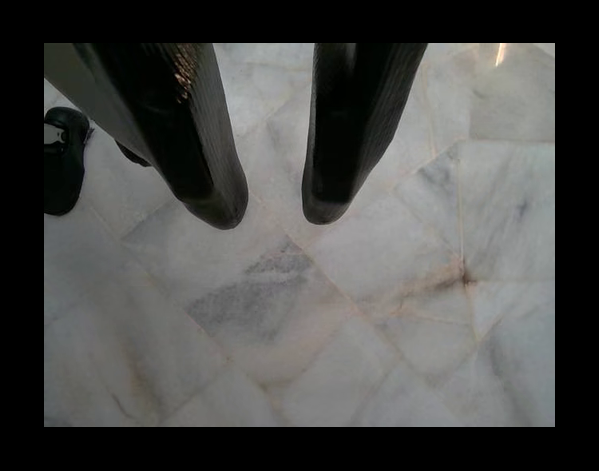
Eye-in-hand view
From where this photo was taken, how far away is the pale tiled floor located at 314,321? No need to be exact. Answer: about 67 cm
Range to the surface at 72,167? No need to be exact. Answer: about 61 cm
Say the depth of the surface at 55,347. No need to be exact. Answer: about 60 cm
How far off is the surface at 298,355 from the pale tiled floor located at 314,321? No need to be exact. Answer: about 7 cm
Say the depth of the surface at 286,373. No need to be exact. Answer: about 66 cm
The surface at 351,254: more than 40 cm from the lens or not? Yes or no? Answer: yes
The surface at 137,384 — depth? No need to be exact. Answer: about 62 cm
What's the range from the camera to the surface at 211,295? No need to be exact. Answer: about 64 cm
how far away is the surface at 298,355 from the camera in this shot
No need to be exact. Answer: about 66 cm
